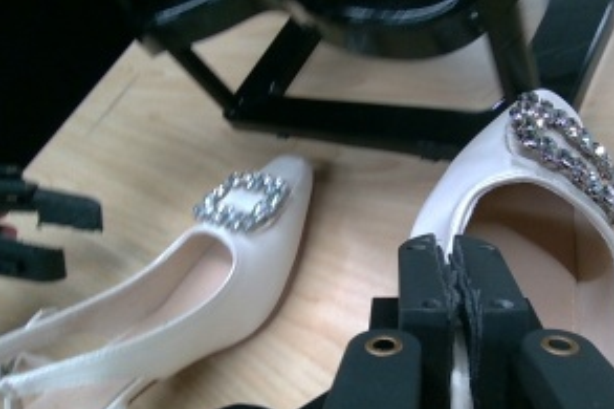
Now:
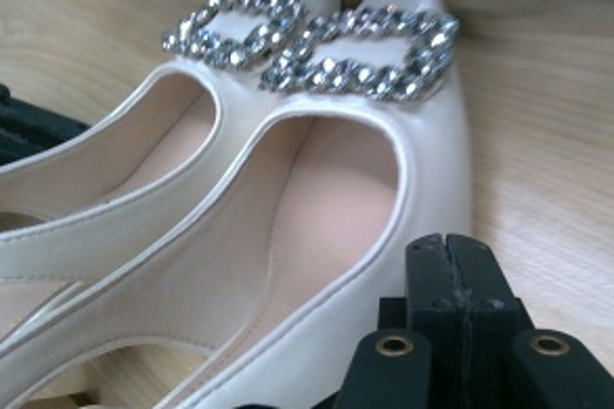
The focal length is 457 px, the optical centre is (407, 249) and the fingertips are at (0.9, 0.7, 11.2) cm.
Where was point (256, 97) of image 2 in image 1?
[260, 250]
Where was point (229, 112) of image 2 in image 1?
[242, 260]
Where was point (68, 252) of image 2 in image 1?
[142, 357]
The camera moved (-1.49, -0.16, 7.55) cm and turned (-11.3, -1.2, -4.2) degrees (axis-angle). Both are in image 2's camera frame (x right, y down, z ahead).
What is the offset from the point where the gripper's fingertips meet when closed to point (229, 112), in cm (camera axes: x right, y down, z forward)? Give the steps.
Same point in image 1: (242, 260)
Lens distortion: small
Corrected for the turn = (242, 260) rotated by (11.3, 1.2, 4.2) degrees = (253, 157)
Disparity in y = 157 - 112 = 45 px
Pixels from centre = 157 - 249 = -92 px
Depth = (focal length * move down - pixels from centre * move ahead) / disparity = (457 * (-0.16) - (-92) * 7.55) / 45 = (-73.12 - (-694.6)) / 45 = 621.48 / 45 = 13.8 cm
Right of the camera = (x - centre x) * depth / focal length = (229 - 407) * 13.8 / 457 = -5.4 cm
Down from the camera = (y - centre y) * depth / focal length = (112 - 249) * 13.8 / 457 = -4.1 cm
Offset = (right, down, depth) - fingertips = (-5.4, -4.1, 13.8) - (0.9, 0.7, 11.2) = (-6.3, -4.8, 2.6) cm
Would the fingertips close on that exact spot? no
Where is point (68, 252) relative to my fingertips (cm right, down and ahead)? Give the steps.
Same point in image 1: (142, 357)
Lens distortion: small
Corrected for the turn = (142, 357) rotated by (11.3, 1.2, 4.2) degrees = (157, 246)
Disparity in x = 157 - 68 = 89 px
Pixels from centre = 157 - 407 = -250 px
Depth = (focal length * move right - pixels from centre * move ahead) / disparity = (457 * (-1.49) - (-250) * 7.55) / 89 = (-680.93 - (-1887.5)) / 89 = 1206.57 / 89 = 13.6 cm
Right of the camera = (x - centre x) * depth / focal length = (68 - 407) * 13.6 / 457 = -10.1 cm
Down from the camera = (y - centre y) * depth / focal length = (252 - 249) * 13.6 / 457 = 0.1 cm
Offset = (right, down, depth) - fingertips = (-10.1, 0.1, 13.6) - (0.9, 0.7, 11.2) = (-11.0, -0.6, 2.4) cm
Would the fingertips close on that exact spot? no
